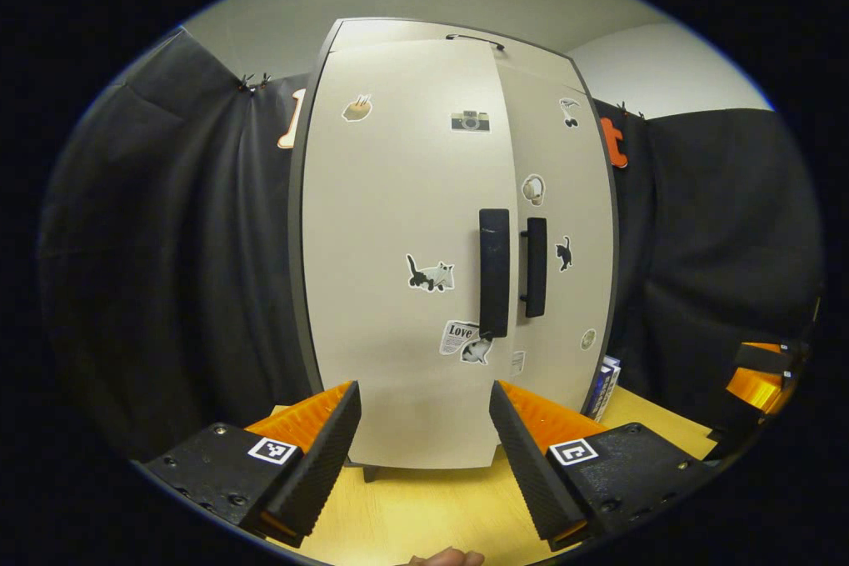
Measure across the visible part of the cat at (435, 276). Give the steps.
Real span ≈ 4.5 cm
Endpoints: (409, 270), (454, 281)
Apparent span = √((454 - 409)² + (281 - 270)²) = 46 px
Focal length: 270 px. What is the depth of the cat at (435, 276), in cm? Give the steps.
Distance = focal length · real span / apparent span = 270 · 4.5 / 46 = 26.4 cm
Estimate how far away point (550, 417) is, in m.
0.10
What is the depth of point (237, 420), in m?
0.51
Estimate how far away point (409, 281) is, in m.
0.25
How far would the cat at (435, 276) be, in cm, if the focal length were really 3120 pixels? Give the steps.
Distance = focal length · real span / apparent span = 3120 · 4.5 / 46 = 305.2 cm
